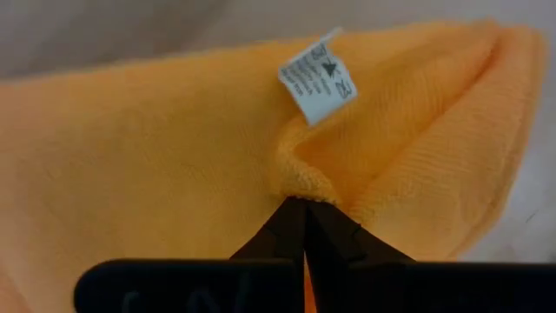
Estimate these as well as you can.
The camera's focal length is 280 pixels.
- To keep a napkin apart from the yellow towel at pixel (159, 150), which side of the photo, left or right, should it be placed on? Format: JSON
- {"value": "right"}
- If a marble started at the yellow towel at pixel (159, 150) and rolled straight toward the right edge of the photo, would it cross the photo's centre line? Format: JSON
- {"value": "yes"}
